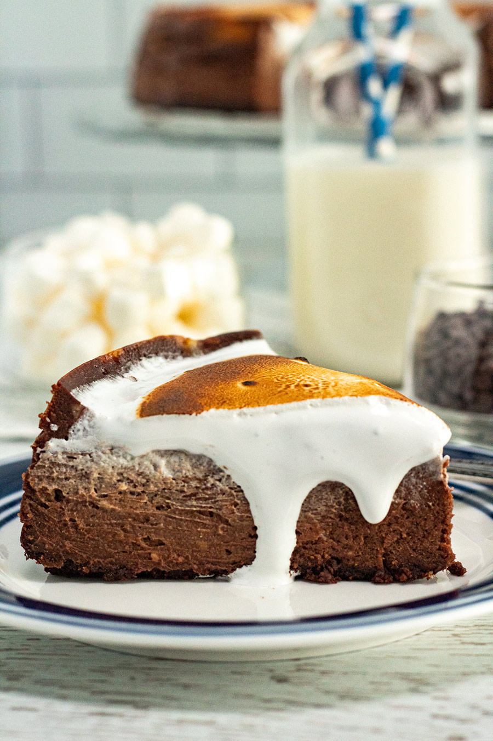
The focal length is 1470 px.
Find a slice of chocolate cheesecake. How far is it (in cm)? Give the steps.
Location: (234, 470)
Endpoints: (33, 458), (447, 485)
Apparent span = sqrt((447 - 33)^2 + (485 - 458)^2) = 415 px
Real span ≈ 10.3 cm
Distance from the camera = focal length * real span / apparent span = 1470 * 10.3 / 415 = 36.5 cm
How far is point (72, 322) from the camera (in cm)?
51.8
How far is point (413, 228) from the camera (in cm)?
54.3
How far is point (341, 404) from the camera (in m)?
0.359
